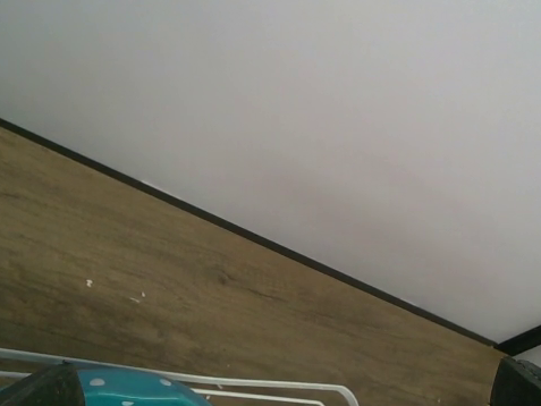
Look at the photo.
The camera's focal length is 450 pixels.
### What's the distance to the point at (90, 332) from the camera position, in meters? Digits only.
0.453

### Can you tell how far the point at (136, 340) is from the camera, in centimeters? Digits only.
47.7

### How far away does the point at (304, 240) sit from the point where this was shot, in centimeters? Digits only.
73.6

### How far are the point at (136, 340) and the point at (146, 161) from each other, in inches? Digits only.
9.8

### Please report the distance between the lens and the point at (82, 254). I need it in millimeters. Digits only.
502

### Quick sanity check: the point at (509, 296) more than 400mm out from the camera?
Yes.

